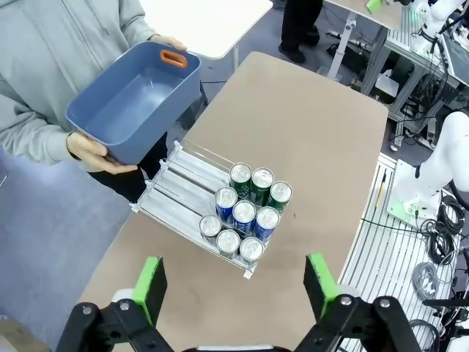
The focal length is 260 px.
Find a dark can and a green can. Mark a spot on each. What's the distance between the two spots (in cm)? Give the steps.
Dark can: at (262, 176), depth ≈ 60.8 cm
Green can: at (239, 171), depth ≈ 61.4 cm
Gap in the image plane ≈ 5.3 cm
Depth gap = 61.4 - 60.8 = 0.6 cm
Total distance = √(gap in the image plane² + depth gap²) = √(5.3² + 0.6²) = 5.3 cm
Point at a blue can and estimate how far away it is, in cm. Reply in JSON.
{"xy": [225, 196], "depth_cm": 59.0}
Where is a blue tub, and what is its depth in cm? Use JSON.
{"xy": [137, 98], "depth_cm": 60.5}
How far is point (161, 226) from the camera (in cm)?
70.3
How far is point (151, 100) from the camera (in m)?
0.610
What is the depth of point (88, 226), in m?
1.591
